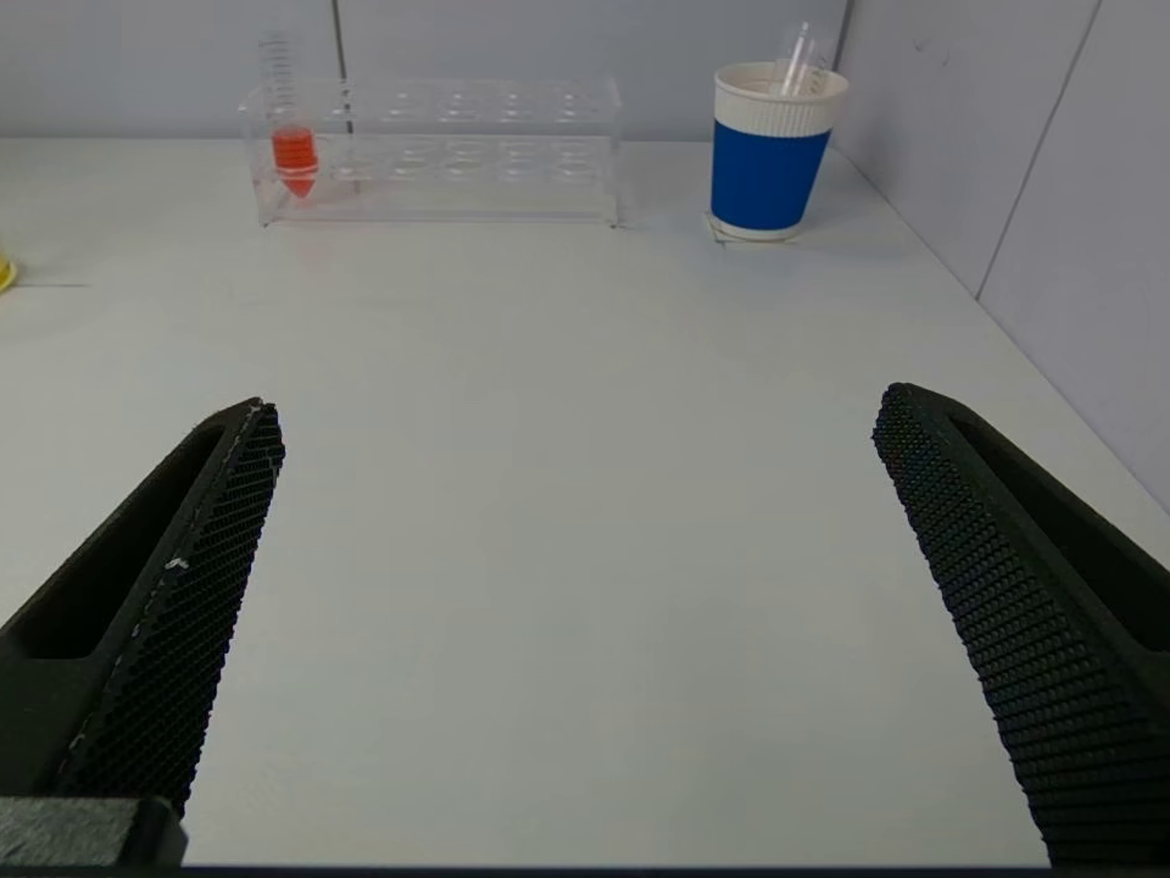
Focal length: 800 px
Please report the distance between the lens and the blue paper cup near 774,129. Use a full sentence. The distance between the lens and the blue paper cup near 774,129 is 452 mm.
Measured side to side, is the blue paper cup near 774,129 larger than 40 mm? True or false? True.
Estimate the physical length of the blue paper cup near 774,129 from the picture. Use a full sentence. The real-world length of the blue paper cup near 774,129 comes to approximately 111 mm.
